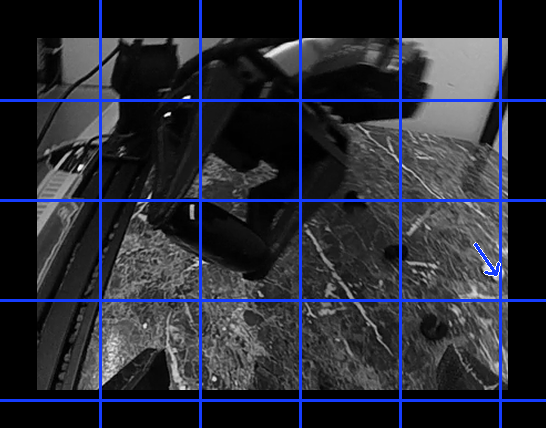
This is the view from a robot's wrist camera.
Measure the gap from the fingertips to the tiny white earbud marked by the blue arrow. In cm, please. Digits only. 37.6
